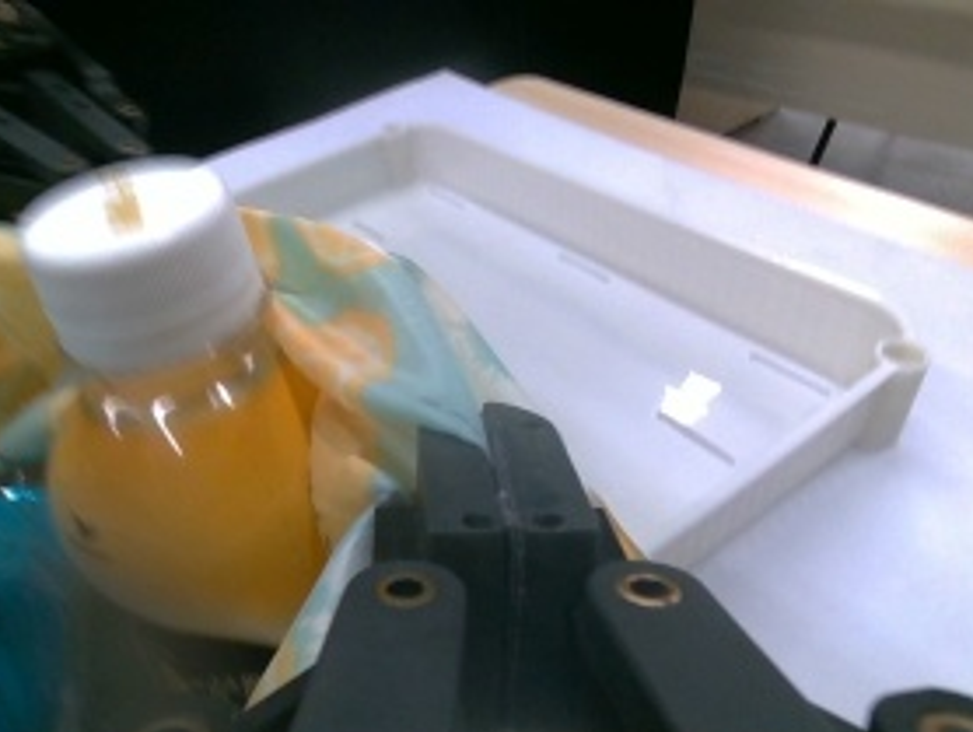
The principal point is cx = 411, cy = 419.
**Question:** Suppose the camera sits at the origin with axes x right, y down, z forward. Where, in inches, is the bottle?
**Answer:** (-1.1, 0.2, 3.6)

